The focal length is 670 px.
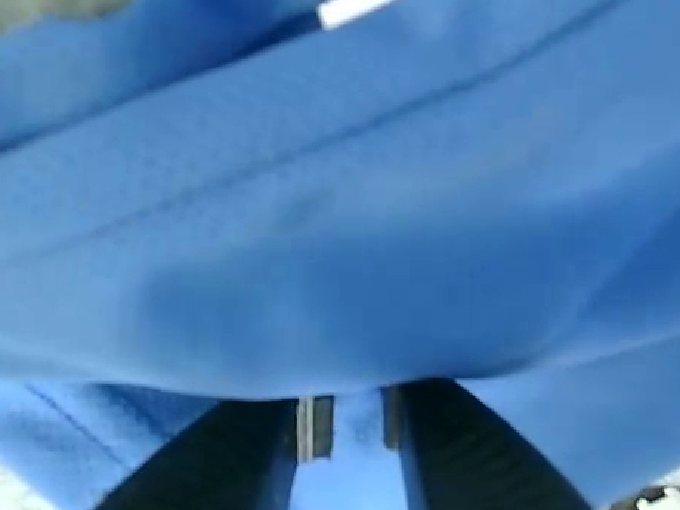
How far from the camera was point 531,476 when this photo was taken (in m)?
0.09

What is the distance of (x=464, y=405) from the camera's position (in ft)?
0.36

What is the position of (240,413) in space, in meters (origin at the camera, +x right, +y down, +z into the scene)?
(-0.016, 0.026, 0.109)

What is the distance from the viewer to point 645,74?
0.09 m

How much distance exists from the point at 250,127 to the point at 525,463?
61mm

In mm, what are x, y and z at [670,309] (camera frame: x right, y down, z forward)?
(58, 10, 117)

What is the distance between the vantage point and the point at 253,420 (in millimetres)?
108

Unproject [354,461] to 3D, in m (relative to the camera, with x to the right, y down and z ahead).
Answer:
(0.003, 0.040, 0.127)

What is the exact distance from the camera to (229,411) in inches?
4.29

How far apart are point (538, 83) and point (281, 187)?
35 millimetres

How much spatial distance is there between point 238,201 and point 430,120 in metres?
0.03

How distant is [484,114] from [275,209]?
0.097 ft

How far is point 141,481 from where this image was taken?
93 mm

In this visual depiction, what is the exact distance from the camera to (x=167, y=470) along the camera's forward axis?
95mm

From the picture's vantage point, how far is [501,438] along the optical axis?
10.0cm

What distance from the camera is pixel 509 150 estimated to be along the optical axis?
90 mm
